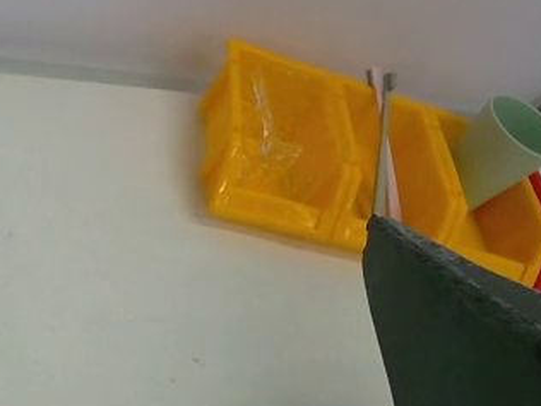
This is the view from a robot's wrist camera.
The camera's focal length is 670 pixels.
**From this vantage point, how far off is the spot at 148,143?
a: 0.63 m
b: 0.34 m
c: 0.10 m
d: 0.18 m**
a

**How far do you reckon the spot at 356,144 is from the spot at 257,307?
a: 0.18 m
b: 0.39 m**
a

**Camera-to-spot at 279,286 range?
a: 0.61 m
b: 1.25 m**
a

**Can you tell how far the spot at 257,307 is from the camera?
a: 1.21 m
b: 0.59 m**
b

**Report the depth value at the spot at 375,309.
a: 0.15 m
b: 0.31 m**
a

